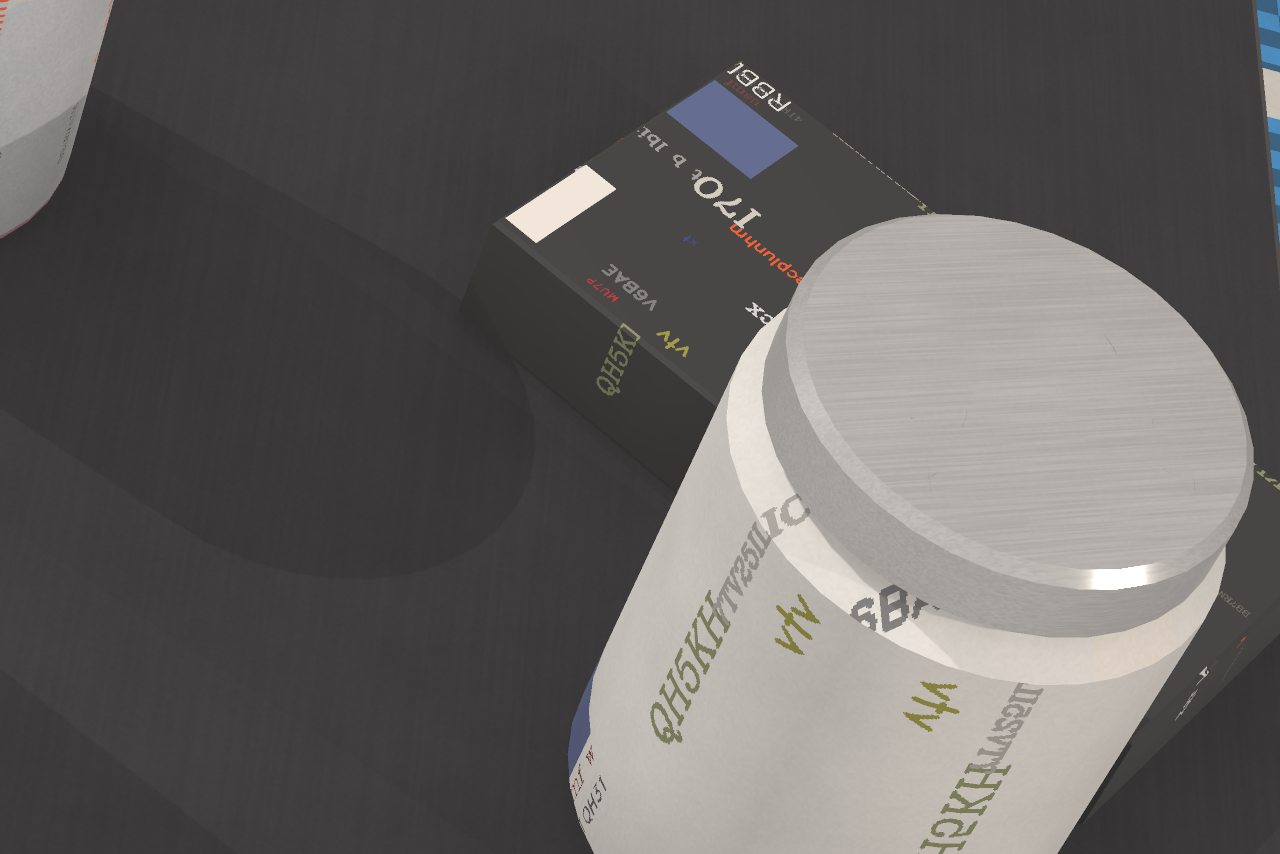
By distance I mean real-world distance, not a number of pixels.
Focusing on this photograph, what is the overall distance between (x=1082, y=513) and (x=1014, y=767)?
43mm

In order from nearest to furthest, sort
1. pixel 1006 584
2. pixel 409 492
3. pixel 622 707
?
pixel 1006 584, pixel 622 707, pixel 409 492

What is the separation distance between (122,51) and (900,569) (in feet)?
0.767

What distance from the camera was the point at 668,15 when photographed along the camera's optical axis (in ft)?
2.623

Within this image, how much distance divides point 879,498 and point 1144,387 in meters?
0.053

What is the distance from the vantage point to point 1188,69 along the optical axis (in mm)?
838

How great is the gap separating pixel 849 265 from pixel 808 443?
0.034 m

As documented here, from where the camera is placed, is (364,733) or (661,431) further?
(661,431)

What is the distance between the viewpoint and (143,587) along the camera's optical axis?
2.173 ft

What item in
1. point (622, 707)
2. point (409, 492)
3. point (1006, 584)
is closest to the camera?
point (1006, 584)

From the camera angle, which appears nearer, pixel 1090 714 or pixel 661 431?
pixel 1090 714

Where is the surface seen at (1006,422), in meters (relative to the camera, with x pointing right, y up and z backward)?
(0.053, 0.001, -0.587)

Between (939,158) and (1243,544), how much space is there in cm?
12.1

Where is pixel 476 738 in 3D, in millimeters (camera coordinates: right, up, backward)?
(-27, -51, -662)

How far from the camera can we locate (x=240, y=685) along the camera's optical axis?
0.655 meters

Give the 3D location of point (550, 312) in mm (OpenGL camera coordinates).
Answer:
(-16, 20, -711)

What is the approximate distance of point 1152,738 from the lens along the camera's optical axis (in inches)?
27.06

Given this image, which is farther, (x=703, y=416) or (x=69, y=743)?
(x=703, y=416)

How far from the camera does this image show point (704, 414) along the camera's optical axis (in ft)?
2.293

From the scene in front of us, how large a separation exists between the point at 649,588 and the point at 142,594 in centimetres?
9.0

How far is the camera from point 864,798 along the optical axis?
0.602 meters

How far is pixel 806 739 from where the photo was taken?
599 millimetres

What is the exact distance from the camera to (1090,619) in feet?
1.897
